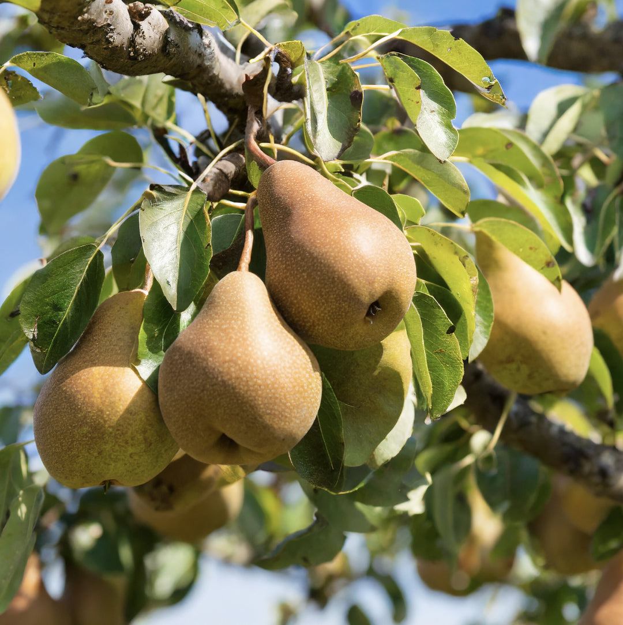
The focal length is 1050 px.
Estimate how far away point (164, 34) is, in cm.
49.0
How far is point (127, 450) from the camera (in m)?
0.428
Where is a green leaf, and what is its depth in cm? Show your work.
Pixel: (436, 49)
Endpoints: (352, 21), (503, 92)
Size in the image = √((503 - 352)² + (92 - 21)²) = 167 px
Actual size ≈ 7.7 cm
Distance from the camera = focal length × actual size / size in the image = 1050 × 7.7 / 167 = 48.4 cm
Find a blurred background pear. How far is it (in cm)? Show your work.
Pixel: (532, 325)
Endpoints: (481, 231), (563, 390)
Size in the image = √((563 - 481)² + (390 - 231)²) = 179 px
Actual size ≈ 10.1 cm
Distance from the camera = focal length × actual size / size in the image = 1050 × 10.1 / 179 = 59.2 cm
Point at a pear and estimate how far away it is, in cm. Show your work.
Pixel: (102, 406)
Endpoints: (96, 484), (113, 295)
Size in the image = √((113 - 96)² + (484 - 295)²) = 190 px
Actual size ≈ 7.8 cm
Distance from the camera = focal length × actual size / size in the image = 1050 × 7.8 / 190 = 43.1 cm
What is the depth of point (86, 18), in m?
0.430
